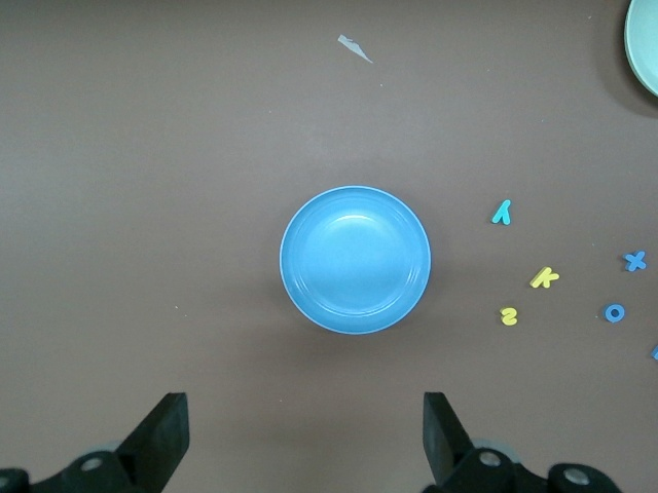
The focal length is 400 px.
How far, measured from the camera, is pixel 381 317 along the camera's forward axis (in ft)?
1.78

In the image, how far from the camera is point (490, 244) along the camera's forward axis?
53.6cm

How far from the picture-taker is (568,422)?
0.56 meters

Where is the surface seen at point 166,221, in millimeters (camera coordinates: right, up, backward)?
(-231, 41, -553)

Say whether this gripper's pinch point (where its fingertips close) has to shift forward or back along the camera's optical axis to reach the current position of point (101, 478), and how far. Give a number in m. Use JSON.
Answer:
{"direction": "back", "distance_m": 0.067}

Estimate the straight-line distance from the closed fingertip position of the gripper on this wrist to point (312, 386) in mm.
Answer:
432

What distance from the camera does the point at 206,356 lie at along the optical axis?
577 mm

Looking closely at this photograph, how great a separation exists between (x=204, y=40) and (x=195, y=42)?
0.01 m

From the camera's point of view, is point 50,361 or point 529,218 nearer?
point 529,218

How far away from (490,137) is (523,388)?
1.157 ft

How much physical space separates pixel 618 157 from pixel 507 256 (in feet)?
0.62

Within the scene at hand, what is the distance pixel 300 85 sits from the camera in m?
0.52

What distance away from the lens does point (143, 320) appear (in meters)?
0.57

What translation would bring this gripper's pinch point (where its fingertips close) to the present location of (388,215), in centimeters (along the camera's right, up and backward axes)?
(8.4, 10.9, -36.3)

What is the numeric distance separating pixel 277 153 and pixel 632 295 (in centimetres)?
51.8

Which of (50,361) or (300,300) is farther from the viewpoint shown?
(50,361)

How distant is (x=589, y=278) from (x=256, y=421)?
1.676 feet

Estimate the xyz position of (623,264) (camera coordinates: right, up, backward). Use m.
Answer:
(0.391, -0.018, -0.530)

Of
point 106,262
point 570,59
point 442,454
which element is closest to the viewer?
point 442,454

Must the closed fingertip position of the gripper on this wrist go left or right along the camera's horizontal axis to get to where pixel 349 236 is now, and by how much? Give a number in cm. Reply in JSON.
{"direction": "right", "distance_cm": 3.3}

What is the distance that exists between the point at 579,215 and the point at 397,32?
1.110 ft

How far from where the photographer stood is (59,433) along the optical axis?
1.986ft

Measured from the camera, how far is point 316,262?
0.54m

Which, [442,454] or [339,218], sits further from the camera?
[339,218]

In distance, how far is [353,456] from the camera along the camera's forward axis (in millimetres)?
587

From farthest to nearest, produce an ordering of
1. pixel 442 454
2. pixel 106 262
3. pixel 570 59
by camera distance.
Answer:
pixel 106 262
pixel 570 59
pixel 442 454

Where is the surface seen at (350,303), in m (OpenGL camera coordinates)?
(0.025, -0.073, -0.550)
